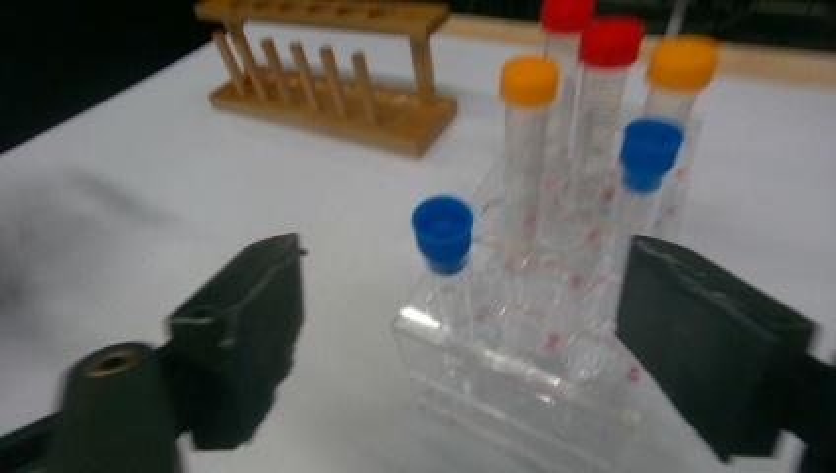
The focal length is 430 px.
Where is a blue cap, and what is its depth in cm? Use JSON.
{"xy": [442, 215], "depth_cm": 11.6}
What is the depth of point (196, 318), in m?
0.060
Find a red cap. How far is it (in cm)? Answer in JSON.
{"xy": [610, 36], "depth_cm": 15.0}
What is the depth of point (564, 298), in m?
0.148
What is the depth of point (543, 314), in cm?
14.5
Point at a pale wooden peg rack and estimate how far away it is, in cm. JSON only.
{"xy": [393, 117], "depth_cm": 34.2}
